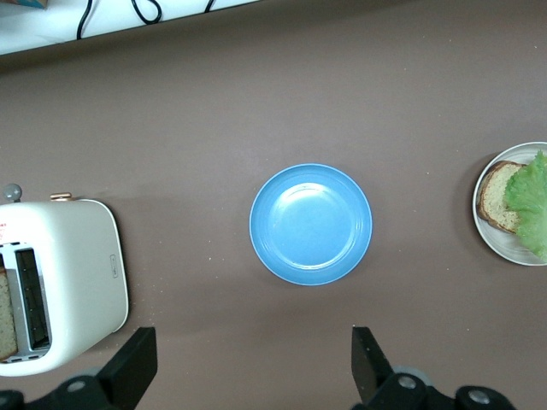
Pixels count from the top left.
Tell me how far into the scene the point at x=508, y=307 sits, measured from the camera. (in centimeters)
55.2 cm

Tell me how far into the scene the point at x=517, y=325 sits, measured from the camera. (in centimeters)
55.2 cm

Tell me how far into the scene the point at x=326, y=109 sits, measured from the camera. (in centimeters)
55.8 cm

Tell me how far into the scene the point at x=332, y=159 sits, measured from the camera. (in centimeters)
55.9 cm

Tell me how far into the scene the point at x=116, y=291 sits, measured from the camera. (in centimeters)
52.8 cm

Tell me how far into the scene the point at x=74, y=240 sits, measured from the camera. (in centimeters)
44.7 cm

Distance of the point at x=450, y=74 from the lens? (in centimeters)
54.9 cm

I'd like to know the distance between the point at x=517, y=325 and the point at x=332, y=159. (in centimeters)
41.9 cm

